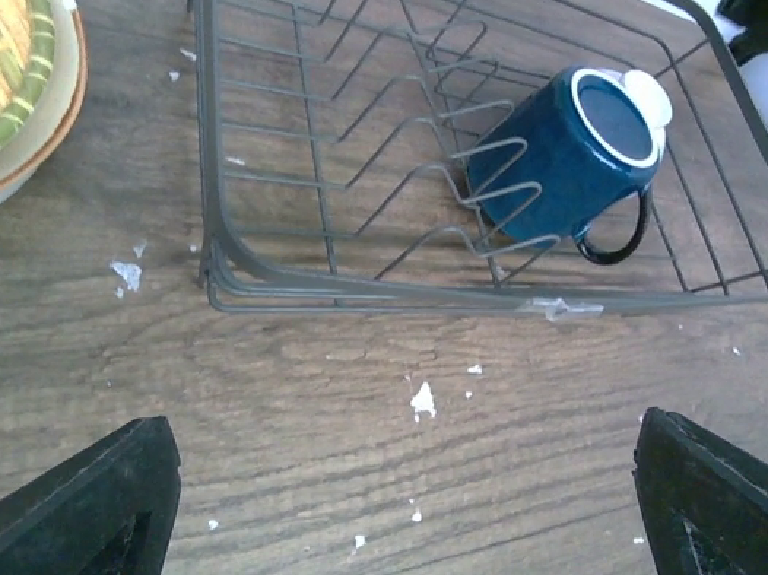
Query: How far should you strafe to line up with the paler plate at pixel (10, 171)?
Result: About 15.2 cm left.
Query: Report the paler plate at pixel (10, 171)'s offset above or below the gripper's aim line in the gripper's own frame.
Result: 0.4 cm up in the wrist view.
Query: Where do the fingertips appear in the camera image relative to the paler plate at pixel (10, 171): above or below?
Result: The fingertips appear below the paler plate at pixel (10, 171) in the camera image.
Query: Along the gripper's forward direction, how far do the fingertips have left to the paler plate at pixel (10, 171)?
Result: 13.8 cm or so.
